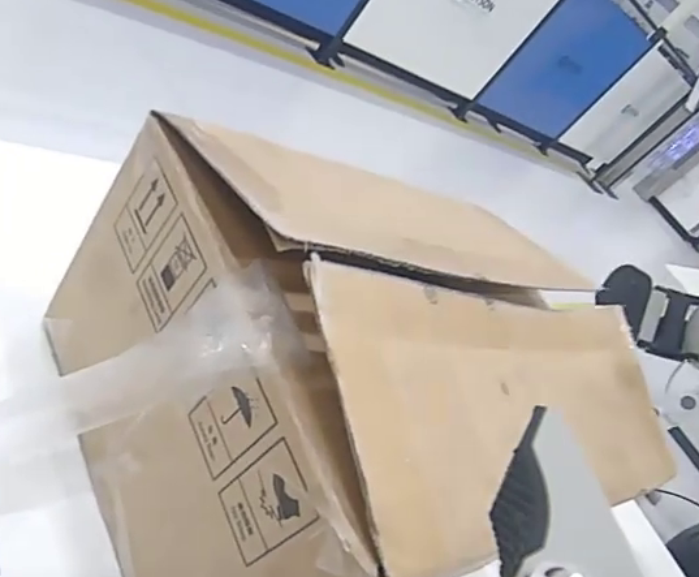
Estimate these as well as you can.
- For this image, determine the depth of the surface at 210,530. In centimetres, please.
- 24.6 centimetres
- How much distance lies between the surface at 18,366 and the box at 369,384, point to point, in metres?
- 0.230 metres
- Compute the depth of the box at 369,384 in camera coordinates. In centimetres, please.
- 23.2 centimetres
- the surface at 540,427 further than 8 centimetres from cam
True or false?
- true
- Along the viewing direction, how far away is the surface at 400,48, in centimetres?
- 367.6 centimetres
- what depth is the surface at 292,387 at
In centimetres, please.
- 23.1 centimetres
